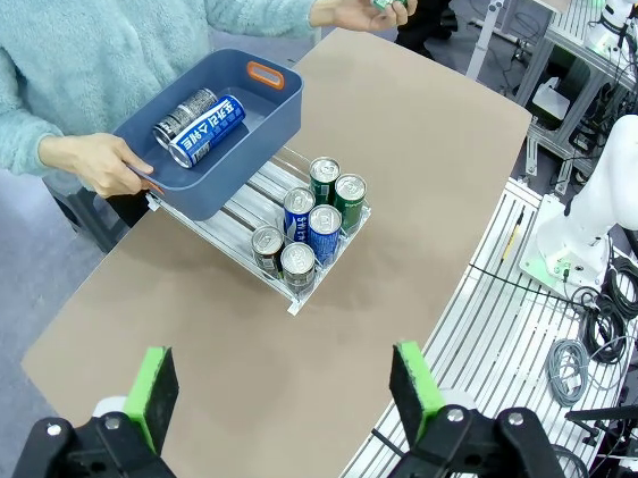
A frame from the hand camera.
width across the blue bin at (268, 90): 28.4 centimeters.
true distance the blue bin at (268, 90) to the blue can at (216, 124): 12.4 centimeters.
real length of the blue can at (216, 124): 13.9 centimeters.
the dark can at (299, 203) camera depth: 64.3 centimeters.
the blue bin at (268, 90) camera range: 68.2 centimeters.
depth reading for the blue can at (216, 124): 62.4 centimeters.
